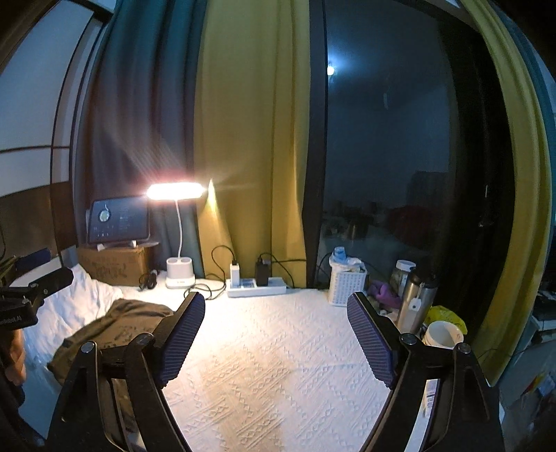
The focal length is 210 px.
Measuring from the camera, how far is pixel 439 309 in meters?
0.438

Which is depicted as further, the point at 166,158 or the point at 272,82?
the point at 166,158

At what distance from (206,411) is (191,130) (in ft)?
2.229

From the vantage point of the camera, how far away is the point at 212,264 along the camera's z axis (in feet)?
2.276

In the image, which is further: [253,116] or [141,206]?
[141,206]

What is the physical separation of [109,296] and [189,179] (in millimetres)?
422

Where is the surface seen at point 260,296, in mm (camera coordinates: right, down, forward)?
(-52, 182, 638)

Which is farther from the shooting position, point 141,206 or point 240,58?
point 141,206

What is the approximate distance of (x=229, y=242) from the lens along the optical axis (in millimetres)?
638

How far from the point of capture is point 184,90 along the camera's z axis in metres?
0.479

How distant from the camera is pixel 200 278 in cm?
72.0

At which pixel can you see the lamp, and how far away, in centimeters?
(174, 191), 54.4 centimeters

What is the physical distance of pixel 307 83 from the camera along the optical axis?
0.428 meters

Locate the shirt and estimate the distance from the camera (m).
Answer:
(115,330), 0.346 m

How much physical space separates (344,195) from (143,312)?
675 millimetres

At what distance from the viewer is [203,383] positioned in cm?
31.5

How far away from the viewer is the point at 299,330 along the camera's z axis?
1.608 feet

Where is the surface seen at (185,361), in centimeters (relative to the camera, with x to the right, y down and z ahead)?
(-19.0, 25.9, 36.2)

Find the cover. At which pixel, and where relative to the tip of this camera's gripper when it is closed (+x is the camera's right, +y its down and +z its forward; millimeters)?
(271, 348), offset (-14, 210, 301)

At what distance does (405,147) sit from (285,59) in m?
0.540
